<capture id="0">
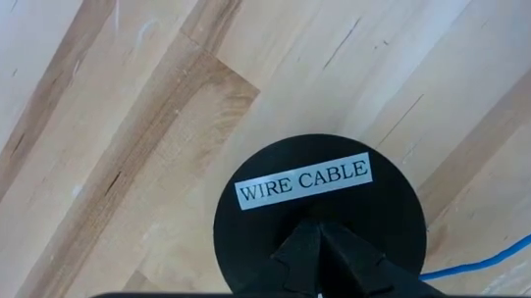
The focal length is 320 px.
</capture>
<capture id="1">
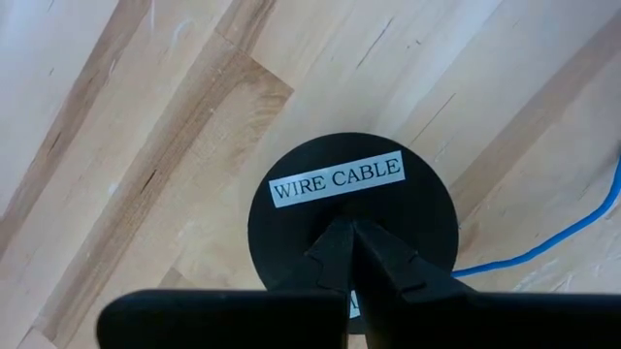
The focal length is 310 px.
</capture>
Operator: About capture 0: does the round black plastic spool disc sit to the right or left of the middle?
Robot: right
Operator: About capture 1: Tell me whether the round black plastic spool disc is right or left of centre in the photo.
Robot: right
